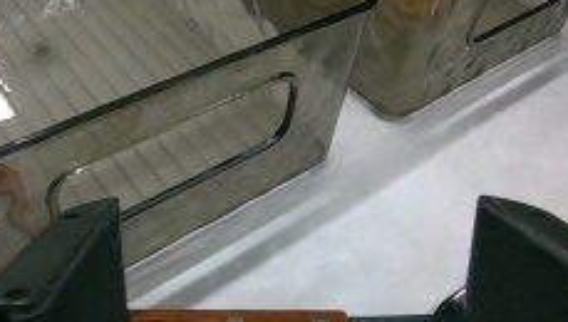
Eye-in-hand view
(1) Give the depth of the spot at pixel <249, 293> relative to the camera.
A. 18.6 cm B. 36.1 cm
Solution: A
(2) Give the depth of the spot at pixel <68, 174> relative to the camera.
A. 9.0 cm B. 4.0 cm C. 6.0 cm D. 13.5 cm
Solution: D
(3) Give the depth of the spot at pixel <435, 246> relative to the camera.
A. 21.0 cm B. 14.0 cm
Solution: A
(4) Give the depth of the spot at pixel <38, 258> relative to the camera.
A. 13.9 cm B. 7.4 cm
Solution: B
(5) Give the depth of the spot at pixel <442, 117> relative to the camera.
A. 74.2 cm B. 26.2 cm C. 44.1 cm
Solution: B
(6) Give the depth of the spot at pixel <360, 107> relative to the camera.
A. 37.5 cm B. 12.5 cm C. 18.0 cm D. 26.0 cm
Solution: D
